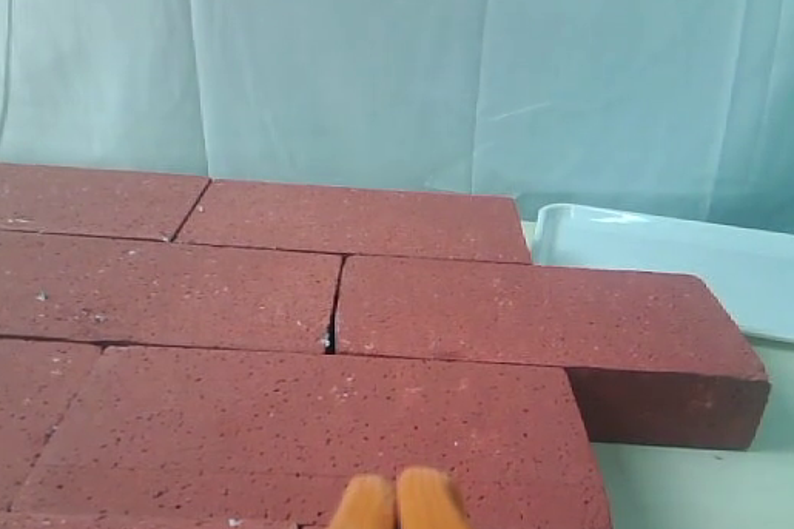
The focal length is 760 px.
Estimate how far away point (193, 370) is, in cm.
37.6
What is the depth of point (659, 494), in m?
0.40
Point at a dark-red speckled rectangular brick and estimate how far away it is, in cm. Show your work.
Pixel: (198, 434)
Edge pixels: (59, 427), (591, 452)
Span in pixels = sqrt((591 - 59)**2 + (452 - 427)**2) = 533 px
True span ~ 23.4 cm
Depth = focal length * true span / span in pixels = 760 * 23.4 / 533 = 33.4 cm
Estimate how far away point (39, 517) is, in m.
0.29
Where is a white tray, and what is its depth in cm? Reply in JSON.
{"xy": [787, 287], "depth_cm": 61.4}
